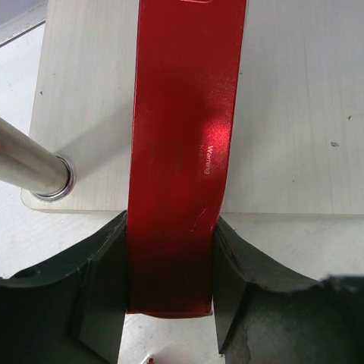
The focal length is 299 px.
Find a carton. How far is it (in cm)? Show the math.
Position in the image: (187, 152)
Opposite edges: (131, 155), (228, 160)
Size in the image = √((228 − 131)² + (160 − 155)²) = 97 px
Physical size ≈ 3.8 cm
Distance from the camera = focal length × physical size ÷ size in the image = 299 × 3.8 ÷ 97 = 11.7 cm
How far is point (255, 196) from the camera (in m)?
0.177
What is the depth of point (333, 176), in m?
0.177
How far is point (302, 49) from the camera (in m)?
0.196
